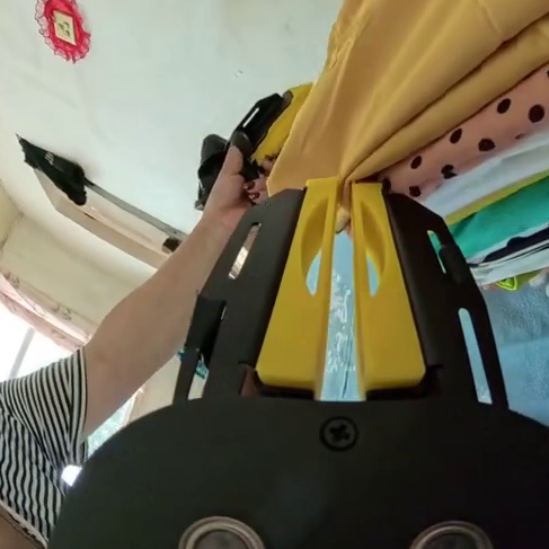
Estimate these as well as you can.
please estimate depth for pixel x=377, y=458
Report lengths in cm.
4.8 centimeters
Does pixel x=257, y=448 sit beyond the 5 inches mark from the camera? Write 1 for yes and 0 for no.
0
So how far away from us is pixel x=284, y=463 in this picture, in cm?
5.1 centimeters
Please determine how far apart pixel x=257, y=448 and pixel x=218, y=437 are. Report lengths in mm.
7 millimeters
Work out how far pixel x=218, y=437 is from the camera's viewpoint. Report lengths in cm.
5.5 centimeters
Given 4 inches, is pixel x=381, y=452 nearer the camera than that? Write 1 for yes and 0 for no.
1
